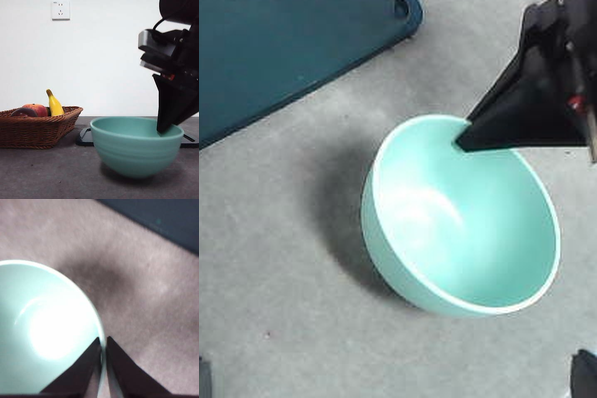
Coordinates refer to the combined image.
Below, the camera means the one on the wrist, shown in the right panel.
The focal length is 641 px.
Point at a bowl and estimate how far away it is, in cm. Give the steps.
Pixel: (461, 218)
Endpoints: (361, 215), (555, 215)
Apparent size = 555 - 361 = 194 px
True size ≈ 11.6 cm
Distance = focal length * true size / apparent size = 641 * 11.6 / 194 = 38.3 cm
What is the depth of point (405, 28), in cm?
48.7
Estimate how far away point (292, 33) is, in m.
0.446
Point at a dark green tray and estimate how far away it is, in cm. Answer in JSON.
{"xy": [200, 12], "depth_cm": 42.5}
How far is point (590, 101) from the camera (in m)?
0.329
